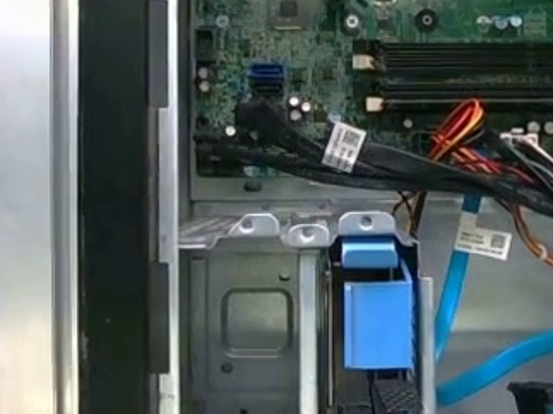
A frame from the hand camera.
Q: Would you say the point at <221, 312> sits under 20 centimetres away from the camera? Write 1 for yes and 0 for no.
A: 0
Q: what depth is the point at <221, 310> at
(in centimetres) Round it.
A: The depth is 37 centimetres.
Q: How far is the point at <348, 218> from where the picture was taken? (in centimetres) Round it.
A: Its depth is about 21 centimetres.
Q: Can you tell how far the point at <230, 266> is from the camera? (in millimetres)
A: Roughly 366 millimetres.
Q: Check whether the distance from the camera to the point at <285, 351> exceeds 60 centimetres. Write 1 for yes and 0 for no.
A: 0
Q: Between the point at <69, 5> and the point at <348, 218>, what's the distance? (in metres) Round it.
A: It comes to 0.24 metres.
